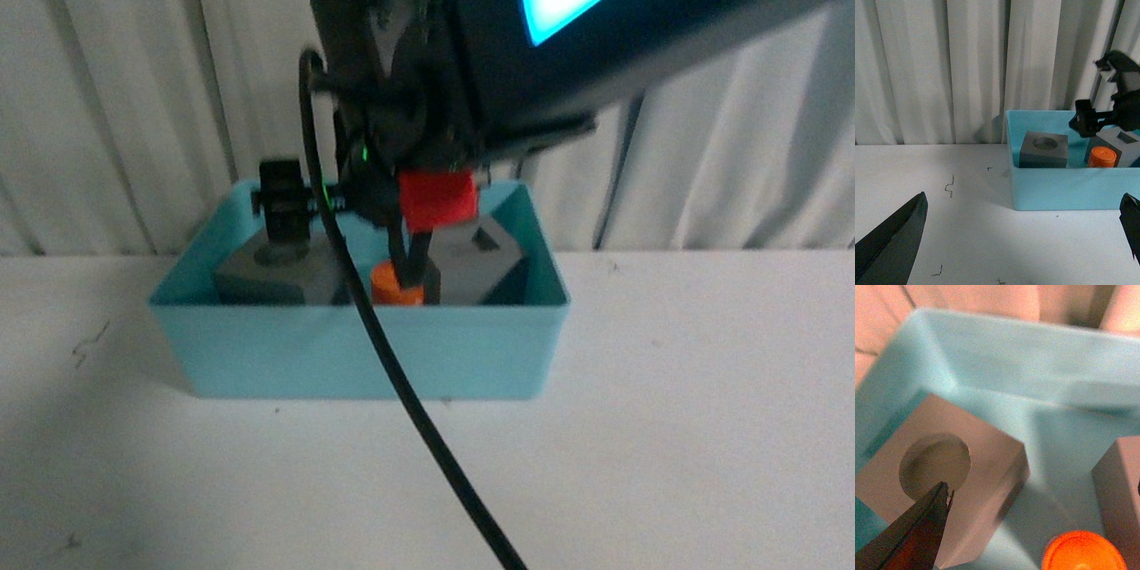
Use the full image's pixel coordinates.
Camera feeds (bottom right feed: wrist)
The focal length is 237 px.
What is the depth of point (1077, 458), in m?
0.249
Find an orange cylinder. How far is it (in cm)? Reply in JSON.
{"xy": [1083, 553], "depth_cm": 13.9}
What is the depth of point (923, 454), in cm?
18.6
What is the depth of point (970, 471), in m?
0.163
